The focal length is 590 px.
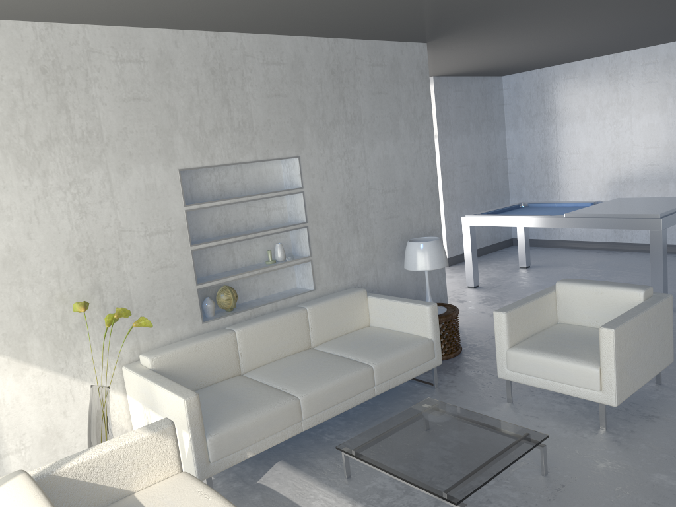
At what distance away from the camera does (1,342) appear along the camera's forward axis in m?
3.01

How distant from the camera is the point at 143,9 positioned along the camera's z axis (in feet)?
9.93

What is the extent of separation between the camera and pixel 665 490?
8.70ft

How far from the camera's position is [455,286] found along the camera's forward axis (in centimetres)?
681

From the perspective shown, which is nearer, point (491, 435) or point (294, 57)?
point (491, 435)

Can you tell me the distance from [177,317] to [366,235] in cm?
168

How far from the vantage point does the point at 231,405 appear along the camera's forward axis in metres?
3.18

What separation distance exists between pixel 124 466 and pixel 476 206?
6683 mm

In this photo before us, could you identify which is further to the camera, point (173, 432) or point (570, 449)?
point (570, 449)

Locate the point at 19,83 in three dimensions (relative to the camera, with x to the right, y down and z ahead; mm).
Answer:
(-1630, -870, 2996)

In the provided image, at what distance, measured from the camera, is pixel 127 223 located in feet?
11.1

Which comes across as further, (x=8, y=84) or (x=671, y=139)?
(x=671, y=139)

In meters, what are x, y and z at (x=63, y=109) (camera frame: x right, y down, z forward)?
(-1.47, -0.77, 3.14)

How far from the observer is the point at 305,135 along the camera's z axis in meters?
4.20

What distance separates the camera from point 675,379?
375cm

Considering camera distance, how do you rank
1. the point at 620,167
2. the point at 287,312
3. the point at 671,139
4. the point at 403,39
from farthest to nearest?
the point at 620,167 > the point at 671,139 > the point at 403,39 > the point at 287,312

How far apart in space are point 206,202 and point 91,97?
90 centimetres

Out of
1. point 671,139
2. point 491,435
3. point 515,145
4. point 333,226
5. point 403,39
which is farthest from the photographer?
point 515,145

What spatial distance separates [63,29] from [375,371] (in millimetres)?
2612

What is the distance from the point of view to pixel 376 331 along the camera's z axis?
4188mm

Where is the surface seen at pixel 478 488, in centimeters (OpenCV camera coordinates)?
(60, 101, 251)

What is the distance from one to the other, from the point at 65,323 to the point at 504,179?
690cm

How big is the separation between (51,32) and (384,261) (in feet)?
9.30
